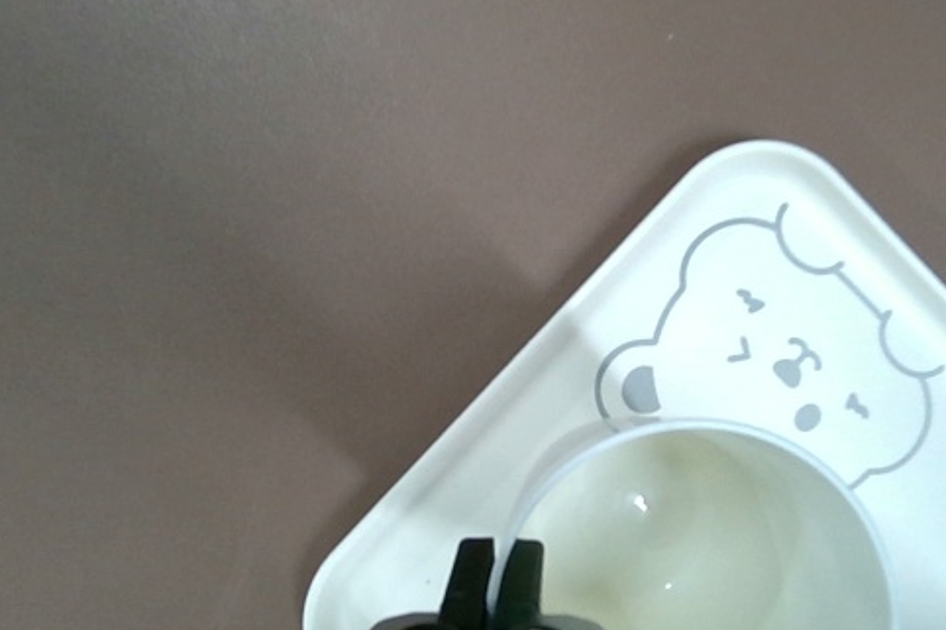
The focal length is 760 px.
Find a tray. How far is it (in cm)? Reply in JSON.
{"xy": [764, 305], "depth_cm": 24.2}
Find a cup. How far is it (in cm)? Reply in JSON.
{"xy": [707, 536], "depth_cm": 20.4}
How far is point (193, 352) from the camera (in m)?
0.229
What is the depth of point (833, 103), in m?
0.244
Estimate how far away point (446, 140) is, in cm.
23.3
